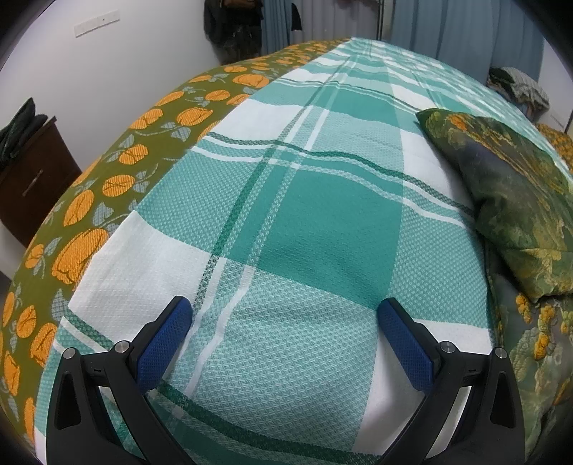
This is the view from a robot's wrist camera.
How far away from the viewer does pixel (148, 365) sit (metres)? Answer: Around 0.061 meters
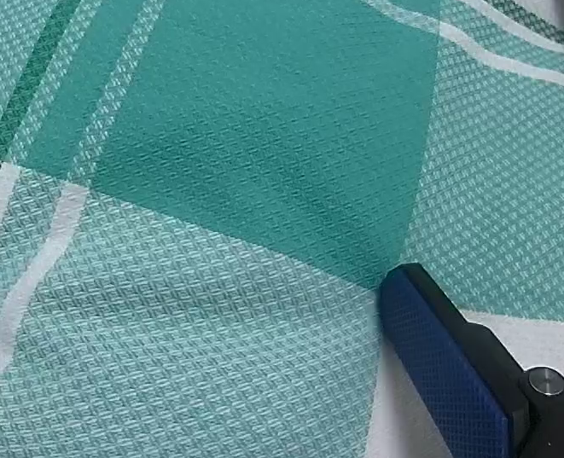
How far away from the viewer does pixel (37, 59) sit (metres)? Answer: Around 0.120 meters
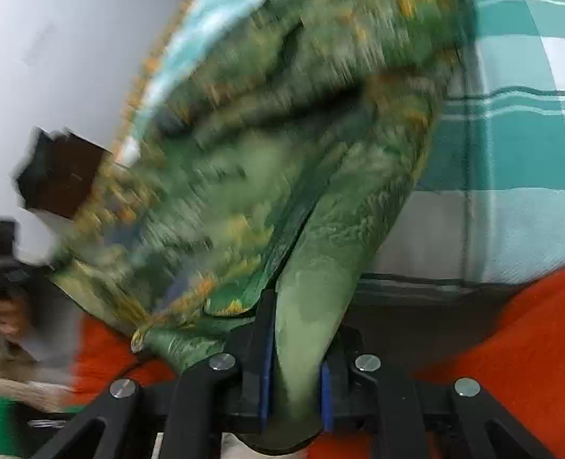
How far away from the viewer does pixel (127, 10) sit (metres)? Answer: Around 1.972 meters
